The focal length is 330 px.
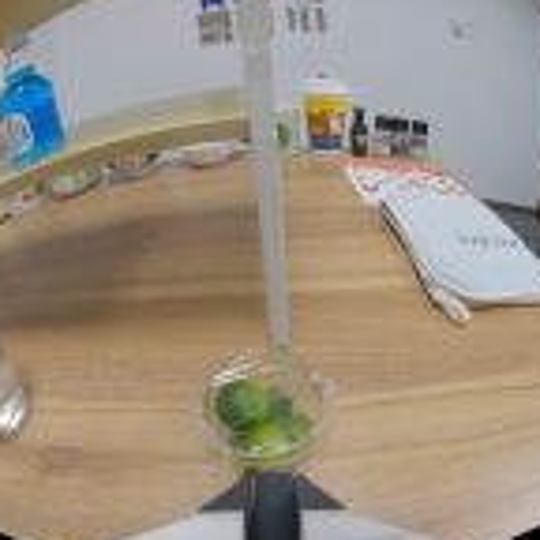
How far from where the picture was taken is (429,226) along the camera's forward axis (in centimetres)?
32.6

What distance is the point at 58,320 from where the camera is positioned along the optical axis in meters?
0.272

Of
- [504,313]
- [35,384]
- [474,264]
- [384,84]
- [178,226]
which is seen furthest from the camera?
[384,84]

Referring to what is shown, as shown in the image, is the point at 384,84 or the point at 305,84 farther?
the point at 384,84

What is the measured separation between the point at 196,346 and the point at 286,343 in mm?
68

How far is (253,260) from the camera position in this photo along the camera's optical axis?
1.049 ft

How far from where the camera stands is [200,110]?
17.2 cm

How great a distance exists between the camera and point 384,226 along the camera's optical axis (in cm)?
36.6

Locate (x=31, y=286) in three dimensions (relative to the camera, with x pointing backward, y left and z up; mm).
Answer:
(-325, 291, -9)

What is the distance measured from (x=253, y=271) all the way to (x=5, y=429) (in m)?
0.257

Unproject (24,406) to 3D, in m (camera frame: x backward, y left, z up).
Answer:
(-0.184, 0.192, -0.098)

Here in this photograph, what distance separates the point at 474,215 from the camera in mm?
360

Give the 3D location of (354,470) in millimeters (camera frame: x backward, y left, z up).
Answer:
(-155, -49, -111)

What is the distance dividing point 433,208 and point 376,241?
0.338 feet

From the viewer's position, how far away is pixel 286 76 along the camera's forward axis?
1.655 m

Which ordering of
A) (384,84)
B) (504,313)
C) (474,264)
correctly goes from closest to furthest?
(504,313) < (474,264) < (384,84)

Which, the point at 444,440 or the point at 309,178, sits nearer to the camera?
the point at 444,440

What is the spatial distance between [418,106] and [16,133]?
7.100 ft

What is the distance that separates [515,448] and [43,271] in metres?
0.512

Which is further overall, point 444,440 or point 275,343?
point 275,343

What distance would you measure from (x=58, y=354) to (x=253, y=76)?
26.1 cm

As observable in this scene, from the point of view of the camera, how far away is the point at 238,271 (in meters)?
0.307

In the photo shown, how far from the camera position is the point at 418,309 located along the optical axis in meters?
0.256
